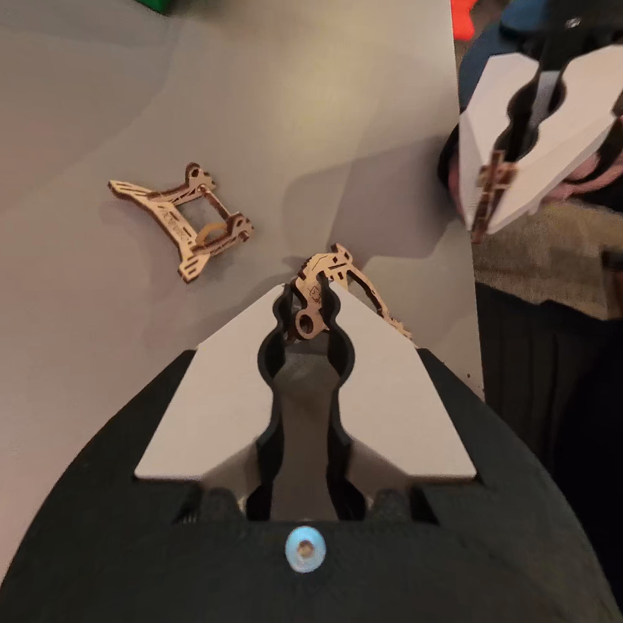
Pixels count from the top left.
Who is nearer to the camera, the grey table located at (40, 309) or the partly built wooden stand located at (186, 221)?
The grey table.
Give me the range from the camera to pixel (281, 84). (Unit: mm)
I'd estimate 195 mm.
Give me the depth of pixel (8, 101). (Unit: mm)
The depth is 138 mm.
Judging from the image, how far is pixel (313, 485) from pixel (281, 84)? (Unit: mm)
Close to 223 mm.
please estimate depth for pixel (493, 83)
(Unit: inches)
Depth: 6.7 in.
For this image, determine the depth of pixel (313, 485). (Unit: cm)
16.7 cm from the camera.
